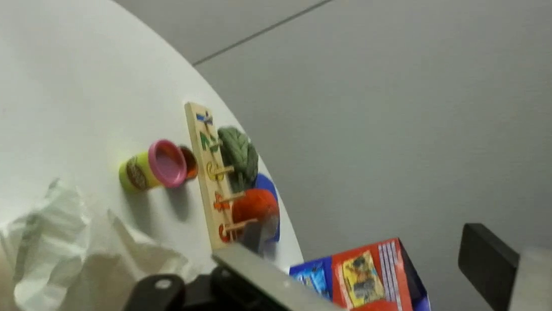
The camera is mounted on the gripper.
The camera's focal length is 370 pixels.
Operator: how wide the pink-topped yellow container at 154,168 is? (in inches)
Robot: Around 2 inches across.
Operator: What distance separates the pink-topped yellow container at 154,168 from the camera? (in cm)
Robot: I'd say 39 centimeters.
